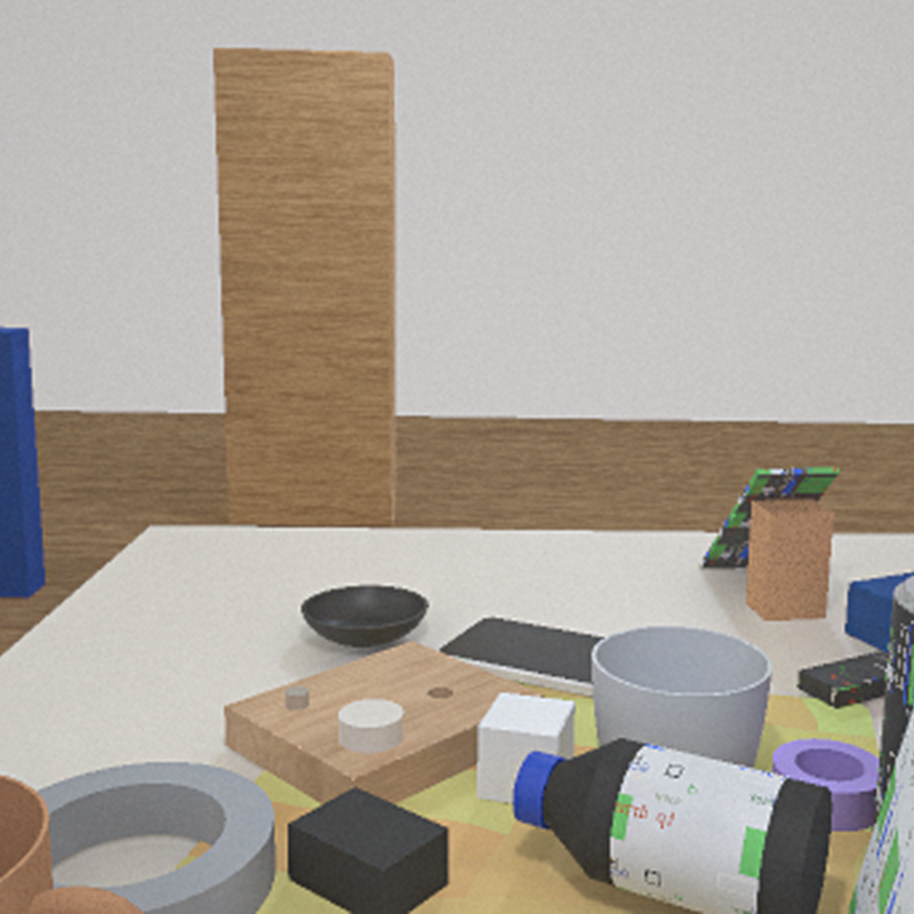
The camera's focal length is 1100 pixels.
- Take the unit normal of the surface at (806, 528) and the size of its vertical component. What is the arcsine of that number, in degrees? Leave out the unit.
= 0
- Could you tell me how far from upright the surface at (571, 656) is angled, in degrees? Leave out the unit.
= 90
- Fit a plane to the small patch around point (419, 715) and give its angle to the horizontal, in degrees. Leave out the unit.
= 0
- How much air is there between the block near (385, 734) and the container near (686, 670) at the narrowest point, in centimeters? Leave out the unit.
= 3
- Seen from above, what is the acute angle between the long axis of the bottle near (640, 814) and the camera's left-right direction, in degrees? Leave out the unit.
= 30
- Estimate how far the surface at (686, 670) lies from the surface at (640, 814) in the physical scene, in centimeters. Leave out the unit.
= 17
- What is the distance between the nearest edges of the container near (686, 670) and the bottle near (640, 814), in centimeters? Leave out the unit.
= 3
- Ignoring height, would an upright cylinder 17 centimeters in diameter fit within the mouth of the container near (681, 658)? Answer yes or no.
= No
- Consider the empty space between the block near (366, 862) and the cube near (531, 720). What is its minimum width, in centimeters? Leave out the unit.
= 6
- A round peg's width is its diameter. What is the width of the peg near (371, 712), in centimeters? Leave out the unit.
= 3
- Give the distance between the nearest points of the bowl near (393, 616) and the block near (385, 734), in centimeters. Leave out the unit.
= 3
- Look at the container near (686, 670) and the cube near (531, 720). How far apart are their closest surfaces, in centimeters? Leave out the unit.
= 1
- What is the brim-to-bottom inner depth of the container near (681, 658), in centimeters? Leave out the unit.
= 5
